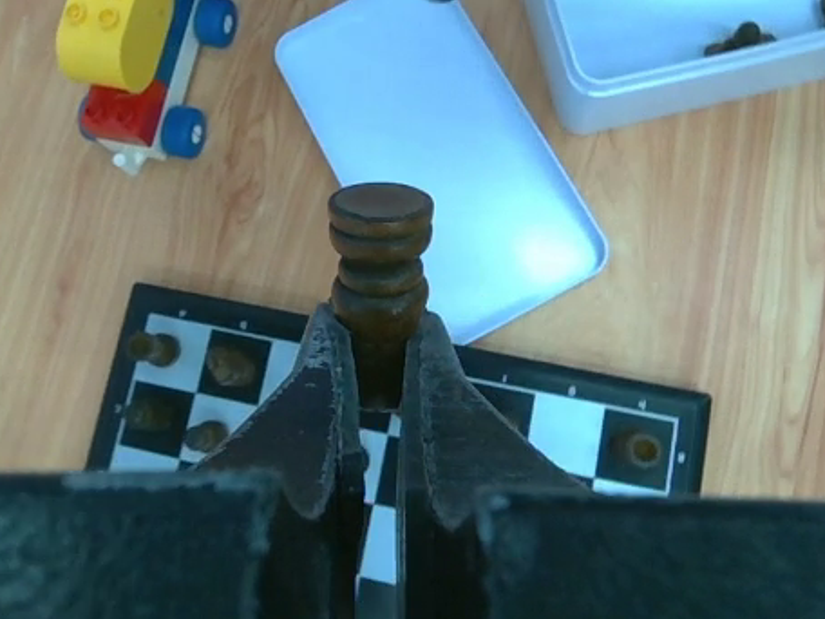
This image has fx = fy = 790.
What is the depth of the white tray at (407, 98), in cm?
42.3
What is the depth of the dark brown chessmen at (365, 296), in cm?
12.5
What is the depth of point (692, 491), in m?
0.344
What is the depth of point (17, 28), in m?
0.449
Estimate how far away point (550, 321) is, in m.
0.383
